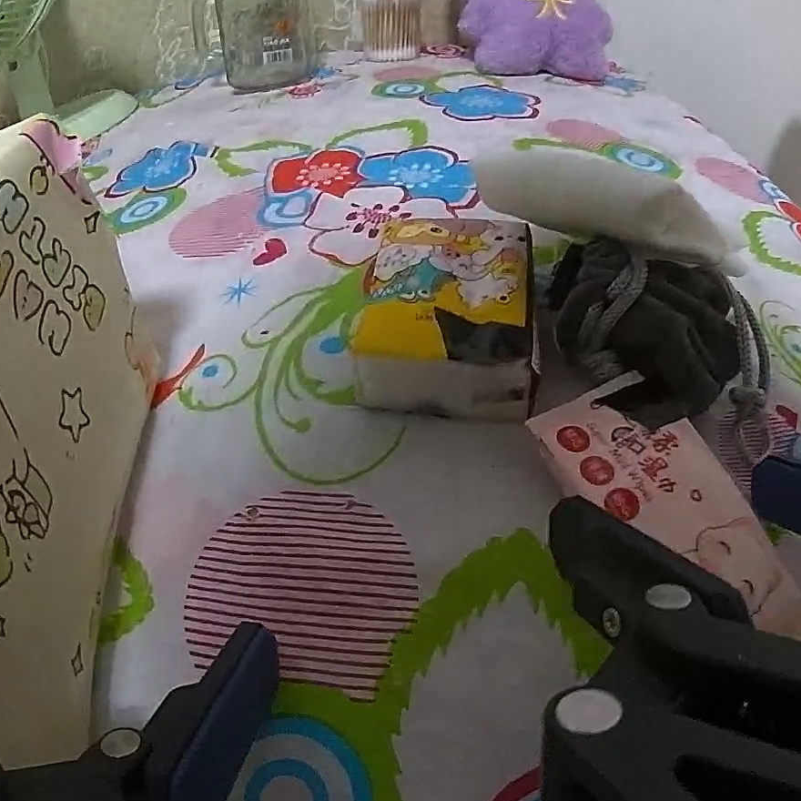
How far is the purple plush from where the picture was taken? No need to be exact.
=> 34 cm
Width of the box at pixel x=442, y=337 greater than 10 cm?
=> no
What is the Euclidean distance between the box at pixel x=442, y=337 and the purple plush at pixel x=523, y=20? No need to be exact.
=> 40 cm
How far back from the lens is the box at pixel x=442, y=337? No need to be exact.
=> 14 cm
